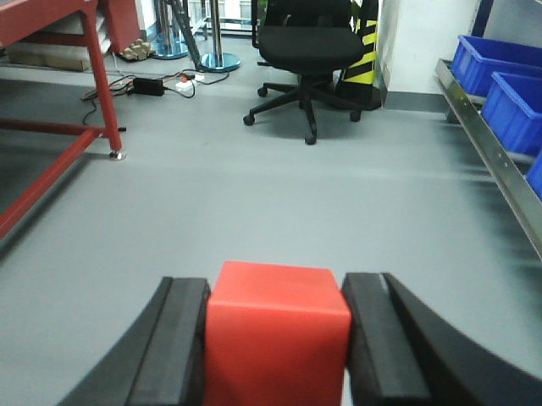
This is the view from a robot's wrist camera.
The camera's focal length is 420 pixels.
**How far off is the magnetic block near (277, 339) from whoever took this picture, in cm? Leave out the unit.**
9.5

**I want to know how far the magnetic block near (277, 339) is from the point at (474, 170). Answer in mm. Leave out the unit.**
2079

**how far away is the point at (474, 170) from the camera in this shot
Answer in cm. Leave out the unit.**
194.9

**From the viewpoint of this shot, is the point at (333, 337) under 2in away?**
No

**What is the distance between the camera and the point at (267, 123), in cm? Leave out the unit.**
229.7

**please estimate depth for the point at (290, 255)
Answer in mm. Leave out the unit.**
1473

